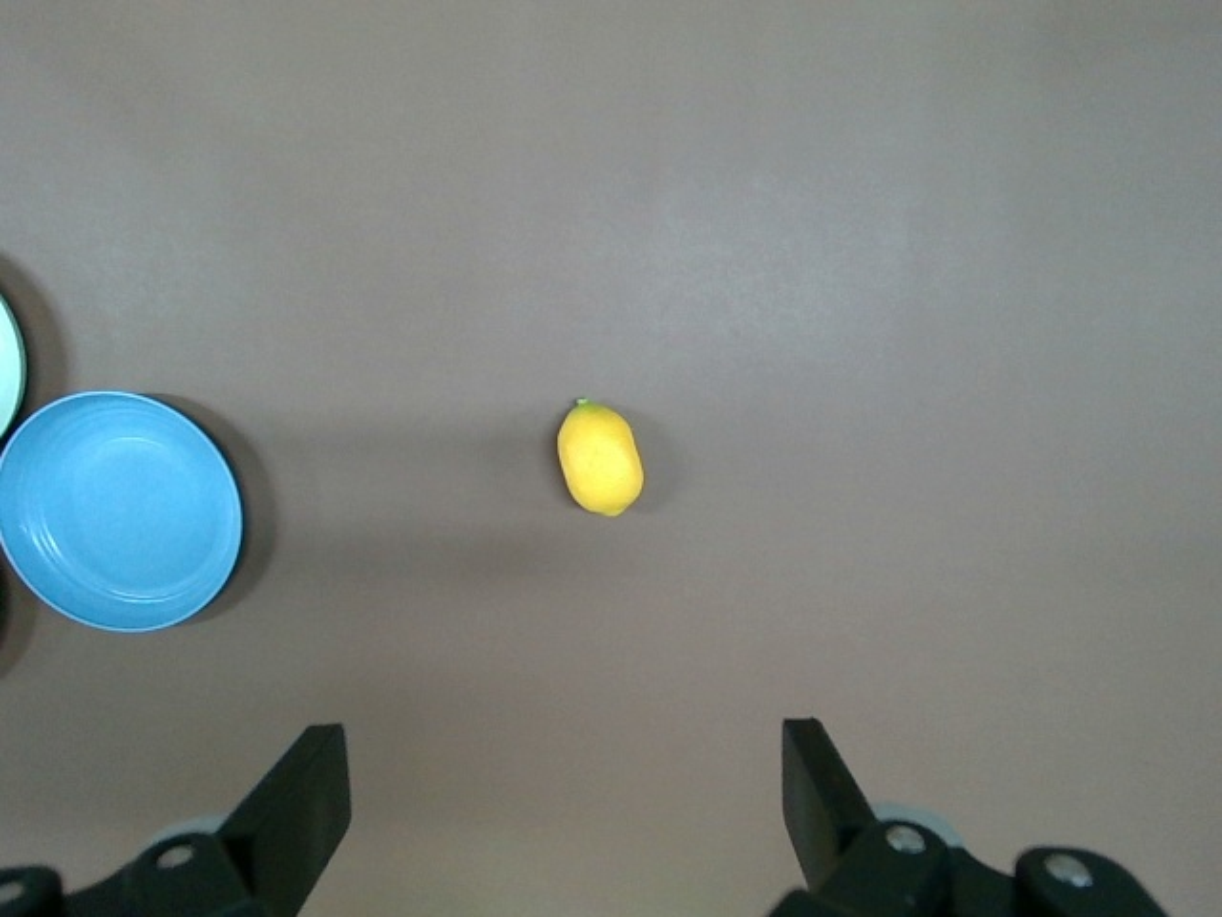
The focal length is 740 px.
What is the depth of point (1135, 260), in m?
0.57
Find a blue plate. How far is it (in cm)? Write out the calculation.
Location: (121, 507)
Edges: (121, 392), (121, 629)
Apparent span = 629 - 392 = 237 px
Real span ≈ 19.6 cm
Distance from the camera = focal length * real span / apparent span = 740 * 19.6 / 237 = 61.2 cm
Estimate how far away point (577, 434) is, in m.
0.56
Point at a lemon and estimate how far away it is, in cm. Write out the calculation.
Location: (600, 459)
Edges: (581, 400), (616, 514)
Apparent span = sqrt((616 - 581)^2 + (514 - 400)^2) = 119 px
Real span ≈ 9.1 cm
Distance from the camera = focal length * real span / apparent span = 740 * 9.1 / 119 = 56.6 cm
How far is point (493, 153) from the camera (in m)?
0.57
